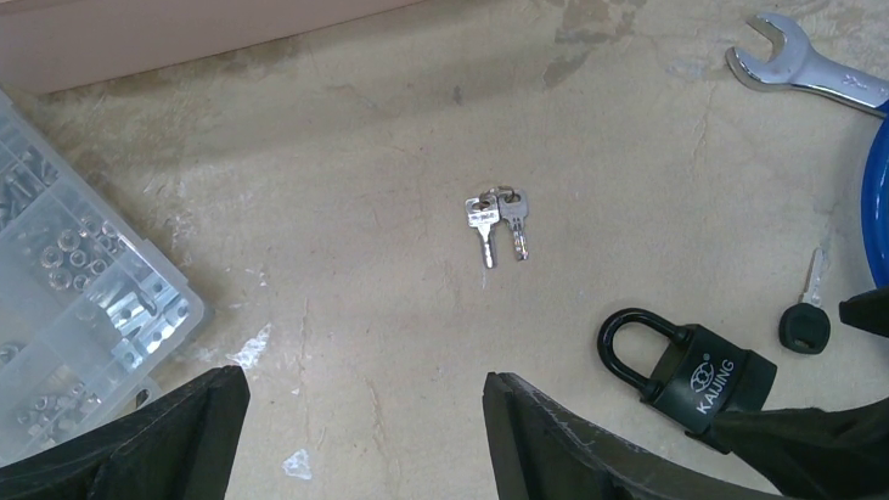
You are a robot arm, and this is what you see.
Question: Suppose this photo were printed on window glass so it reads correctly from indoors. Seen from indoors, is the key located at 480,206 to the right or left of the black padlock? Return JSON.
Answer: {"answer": "left"}

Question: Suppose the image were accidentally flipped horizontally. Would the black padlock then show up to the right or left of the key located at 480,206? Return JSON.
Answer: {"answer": "left"}

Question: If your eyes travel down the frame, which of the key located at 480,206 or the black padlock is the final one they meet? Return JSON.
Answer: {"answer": "the black padlock"}

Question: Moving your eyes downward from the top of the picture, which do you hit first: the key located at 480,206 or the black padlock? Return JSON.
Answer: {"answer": "the key"}

